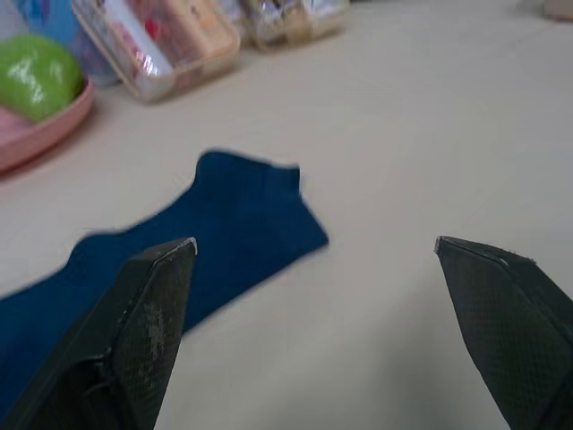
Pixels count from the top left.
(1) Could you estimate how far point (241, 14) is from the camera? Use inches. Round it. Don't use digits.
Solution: Seventeen inches.
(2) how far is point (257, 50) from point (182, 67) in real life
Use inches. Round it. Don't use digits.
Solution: Six inches.
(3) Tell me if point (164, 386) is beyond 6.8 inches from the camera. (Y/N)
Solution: N.
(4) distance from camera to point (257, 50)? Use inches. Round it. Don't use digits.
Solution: Eighteen inches.
